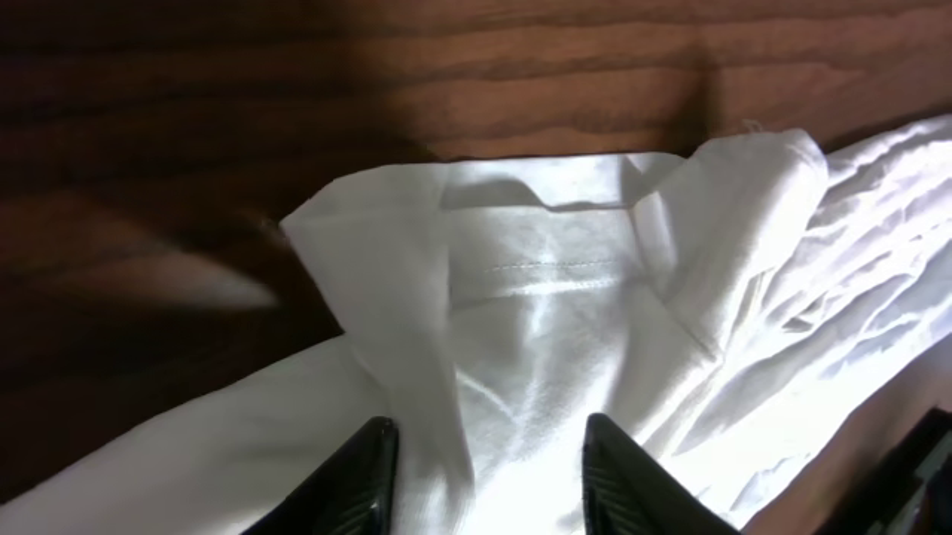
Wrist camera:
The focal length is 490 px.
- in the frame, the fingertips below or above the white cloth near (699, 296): below
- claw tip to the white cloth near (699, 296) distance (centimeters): 7.9
